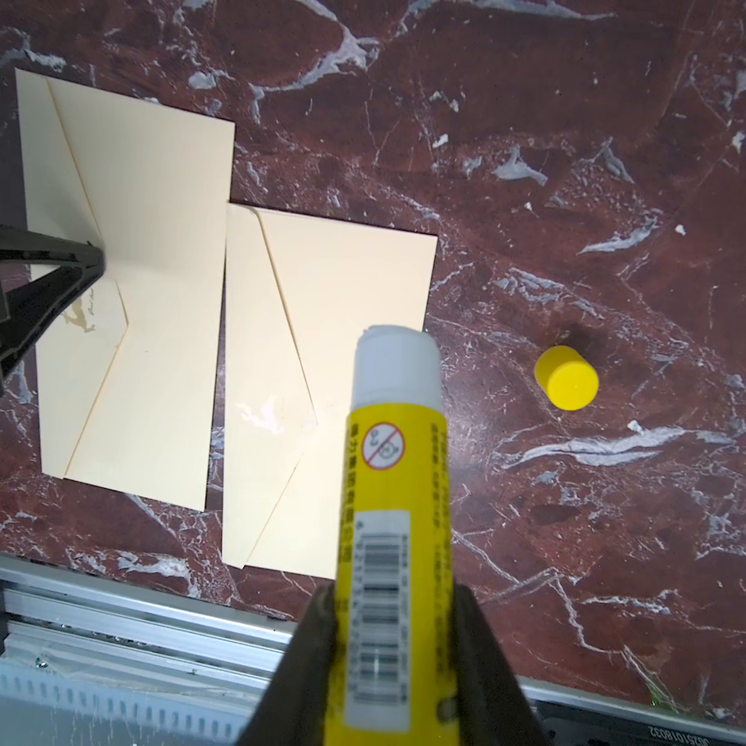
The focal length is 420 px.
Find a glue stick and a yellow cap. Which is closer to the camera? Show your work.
Glue stick: pixel (393, 484), depth ~ 8.5 cm
Yellow cap: pixel (567, 378), depth ~ 21.0 cm
Comparison: 8.5 < 21.0
Closer: glue stick
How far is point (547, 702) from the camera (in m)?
0.315
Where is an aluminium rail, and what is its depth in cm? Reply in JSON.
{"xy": [137, 619], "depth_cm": 31.7}
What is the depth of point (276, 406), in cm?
25.2
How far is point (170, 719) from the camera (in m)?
0.342
